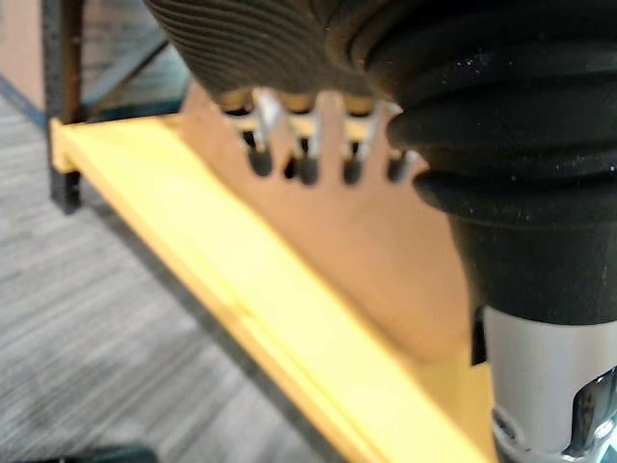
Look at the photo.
What is the distance between the camera and the point at (147, 396) in centimeters?
45.1 centimeters
How distant is the point at (45, 195) from the point at (523, 258) in centimeters?
72.9 centimeters
Can you estimate how far the point at (258, 50) is from the point at (536, 310) in centimeters?
11.1 centimeters
The point at (19, 361) and the point at (579, 357): which of them is farther from the lens?
the point at (19, 361)
From this vantage point, how far off is the point at (258, 50) in centimeters?
9.3 centimeters
how far away is the point at (147, 396) from the point at (19, 361)
[centimeters]
17.4 centimeters
